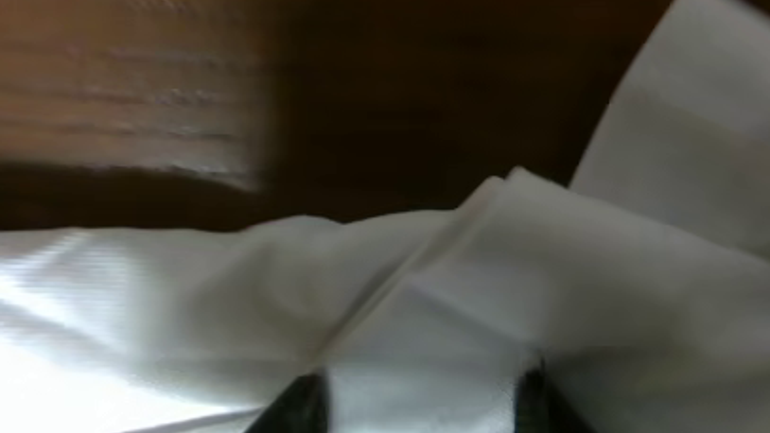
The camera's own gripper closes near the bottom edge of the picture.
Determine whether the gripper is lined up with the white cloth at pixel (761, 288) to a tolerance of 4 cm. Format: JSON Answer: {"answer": false}
